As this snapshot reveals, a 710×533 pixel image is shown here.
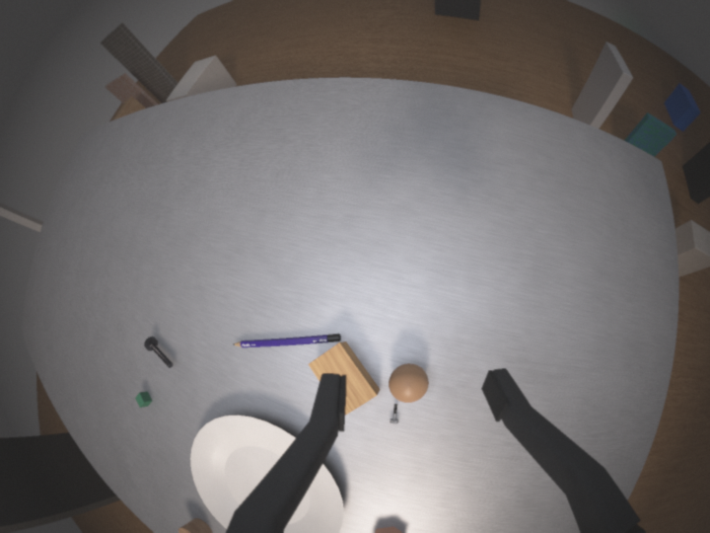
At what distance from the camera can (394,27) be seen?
172.6 cm

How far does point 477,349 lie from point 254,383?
26.3 cm

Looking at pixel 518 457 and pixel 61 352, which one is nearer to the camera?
pixel 518 457

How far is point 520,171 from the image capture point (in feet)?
0.988

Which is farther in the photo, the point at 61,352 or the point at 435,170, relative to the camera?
the point at 61,352

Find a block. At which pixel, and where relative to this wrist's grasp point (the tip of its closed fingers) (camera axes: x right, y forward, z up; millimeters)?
(354, 370), offset (-32, 132, -44)

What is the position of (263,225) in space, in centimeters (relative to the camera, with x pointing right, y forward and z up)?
(-12.1, 35.3, 5.4)

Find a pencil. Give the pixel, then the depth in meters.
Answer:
(290,341), 0.300 meters

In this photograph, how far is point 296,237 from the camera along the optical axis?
1.112ft

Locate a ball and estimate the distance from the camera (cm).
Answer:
[408,383], 23.7 cm

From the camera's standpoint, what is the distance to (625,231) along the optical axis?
0.250 metres

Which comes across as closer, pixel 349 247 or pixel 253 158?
pixel 349 247

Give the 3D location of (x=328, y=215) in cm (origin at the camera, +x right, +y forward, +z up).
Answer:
(-3.2, 33.7, 6.3)

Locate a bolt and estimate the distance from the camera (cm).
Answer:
(394, 416), 26.1 cm

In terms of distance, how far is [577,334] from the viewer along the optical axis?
0.797 feet

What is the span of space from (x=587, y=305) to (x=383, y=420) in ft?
0.902

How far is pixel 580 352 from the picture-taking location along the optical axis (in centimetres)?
23.7

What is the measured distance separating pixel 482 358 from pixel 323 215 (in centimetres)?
24.9

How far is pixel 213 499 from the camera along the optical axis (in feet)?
0.847

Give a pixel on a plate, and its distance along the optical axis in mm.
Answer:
[245, 462], 278 mm

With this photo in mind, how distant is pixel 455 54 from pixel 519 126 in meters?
1.881

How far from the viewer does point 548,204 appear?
284mm
